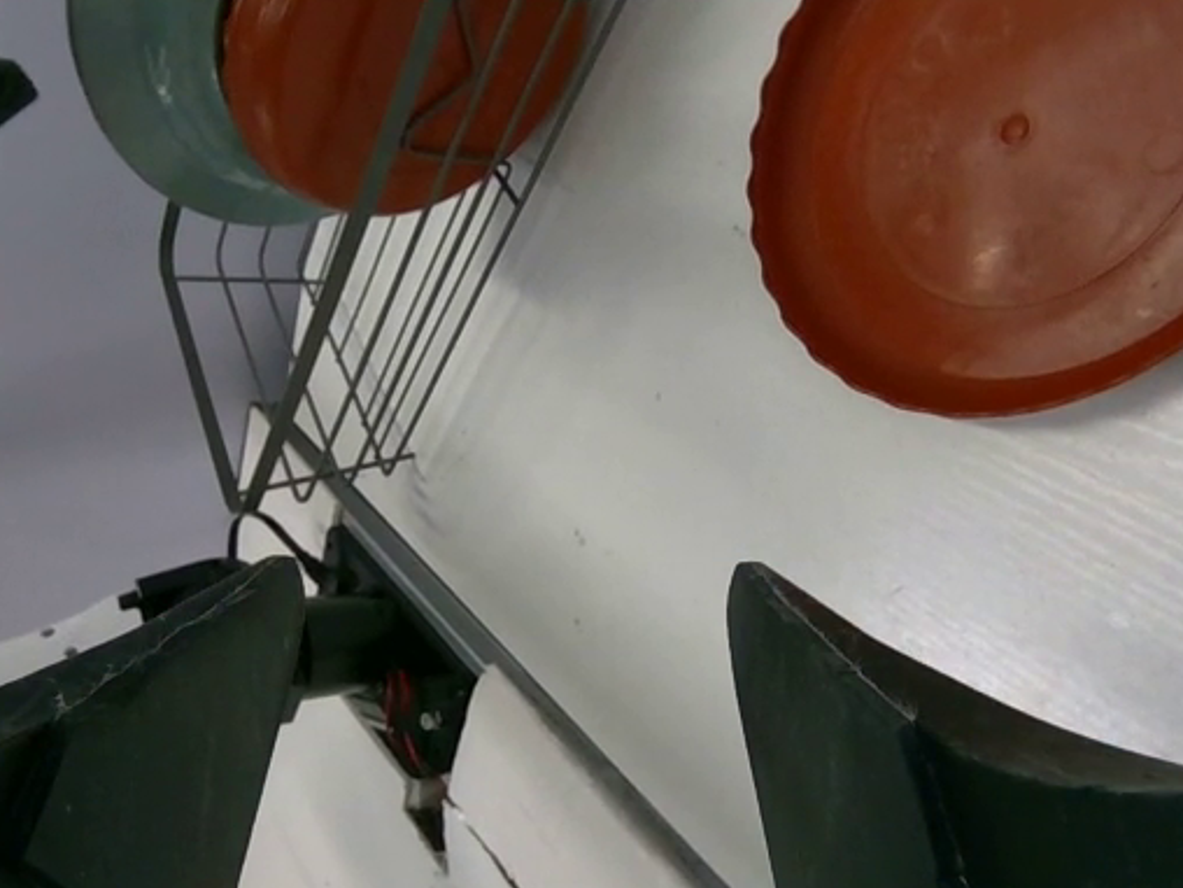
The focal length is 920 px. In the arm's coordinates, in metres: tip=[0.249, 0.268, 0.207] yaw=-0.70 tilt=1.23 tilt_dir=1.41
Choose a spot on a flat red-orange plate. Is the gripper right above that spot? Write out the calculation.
Flat red-orange plate: at (1014, 141)
Spot straight below the gripper: (1075, 558)
Gap right in the picture ~ -0.009 m
Gap up in the picture ~ 0.121 m
Picture right, in the arm's axes = (cos(yaw), sin(yaw)) = (cos(-0.70), sin(-0.70)) = (0.765, -0.644)
Picture up, in the arm's axes = (-sin(yaw), cos(yaw)) = (0.644, 0.765)
Move = gap right * picture right + gap up * picture up = -0.009 * (0.765, -0.644) + 0.121 * (0.644, 0.765) = (0.071, 0.098) m
Target = tip + move = (0.249, 0.268) + (0.071, 0.098) = (0.320, 0.366) m
Length of the move = sqrt(0.071**2 + 0.098**2) = 0.121 m
Lined up (within 0.02 m)? 0.121 >= 0.02, so no
